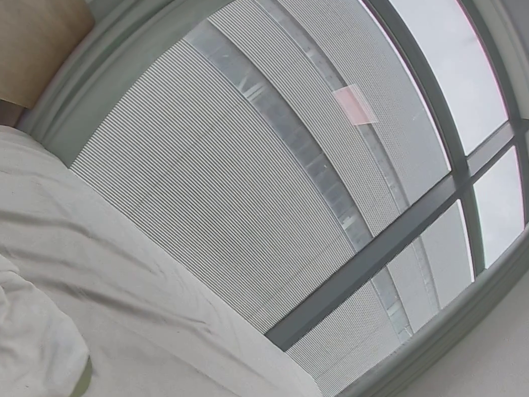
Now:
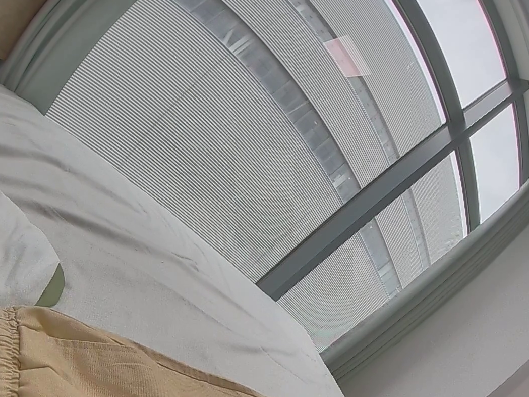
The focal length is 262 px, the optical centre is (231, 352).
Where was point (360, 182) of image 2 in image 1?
[371, 230]
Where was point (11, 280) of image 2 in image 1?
[48, 380]
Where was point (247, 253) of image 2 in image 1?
[258, 301]
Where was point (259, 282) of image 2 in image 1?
[269, 332]
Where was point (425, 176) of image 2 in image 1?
[433, 224]
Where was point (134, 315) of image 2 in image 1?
[153, 396]
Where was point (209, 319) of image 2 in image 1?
[220, 388]
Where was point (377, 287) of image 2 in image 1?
[385, 336]
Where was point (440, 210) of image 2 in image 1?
[445, 258]
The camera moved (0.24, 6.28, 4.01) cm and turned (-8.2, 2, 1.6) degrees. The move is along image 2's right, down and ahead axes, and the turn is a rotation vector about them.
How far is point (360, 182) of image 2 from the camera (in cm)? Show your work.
Match in image 1: (371, 230)
Lens distortion: too large to triangulate
Depth ≈ 117.8 cm
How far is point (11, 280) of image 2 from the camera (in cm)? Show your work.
Match in image 1: (48, 380)
Lens distortion: too large to triangulate
Depth ≈ 18.4 cm
